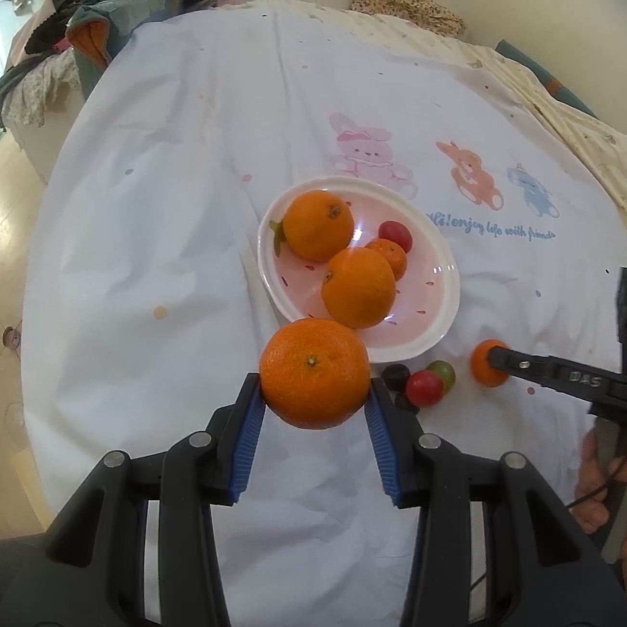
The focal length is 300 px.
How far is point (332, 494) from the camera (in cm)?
18.8
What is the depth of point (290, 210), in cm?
24.3
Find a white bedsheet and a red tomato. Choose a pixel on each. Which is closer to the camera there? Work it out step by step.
White bedsheet: at (149, 316), depth ≈ 19.6 cm
Red tomato: at (390, 229), depth ≈ 28.4 cm
Comparison: 19.6 < 28.4
Answer: white bedsheet
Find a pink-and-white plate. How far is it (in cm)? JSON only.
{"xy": [420, 319], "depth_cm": 26.7}
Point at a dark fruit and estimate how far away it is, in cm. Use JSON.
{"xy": [396, 375], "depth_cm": 23.2}
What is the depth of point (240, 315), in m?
0.222
